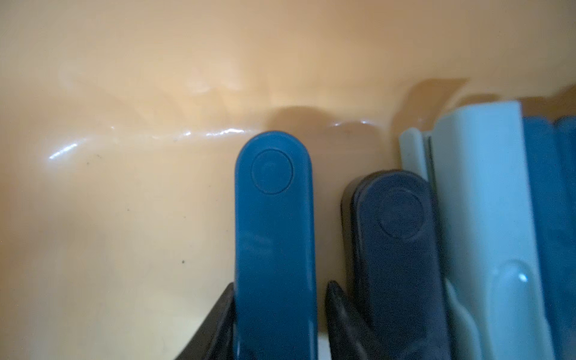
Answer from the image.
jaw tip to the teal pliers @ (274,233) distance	1.5 inches.
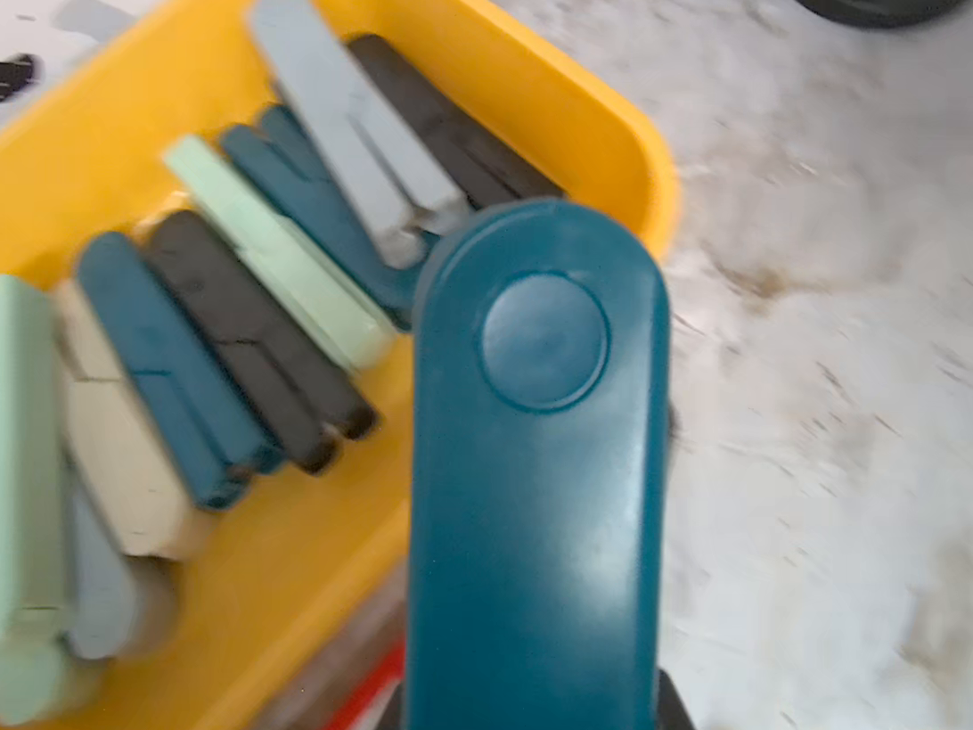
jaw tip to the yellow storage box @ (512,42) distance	8.9 inches.
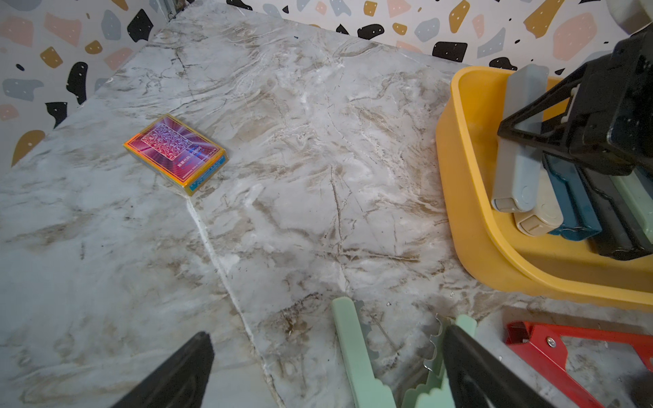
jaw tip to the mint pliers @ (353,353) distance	3.8 inches.
